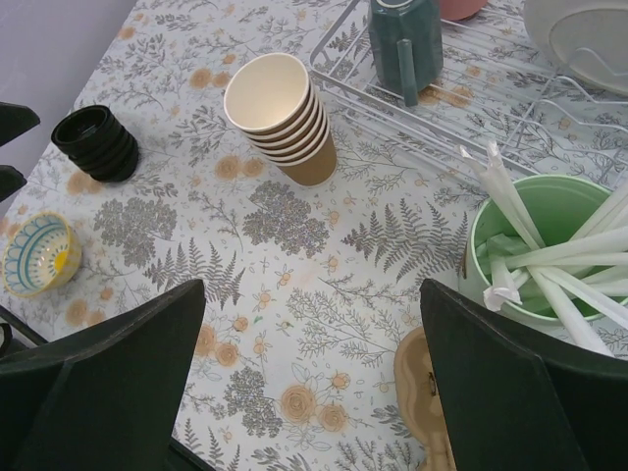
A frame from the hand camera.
The physical width of the paper cup near (267,92) comes out to 9 cm.
The estimated depth of the paper cup near (267,92) from the camera is 38 cm.
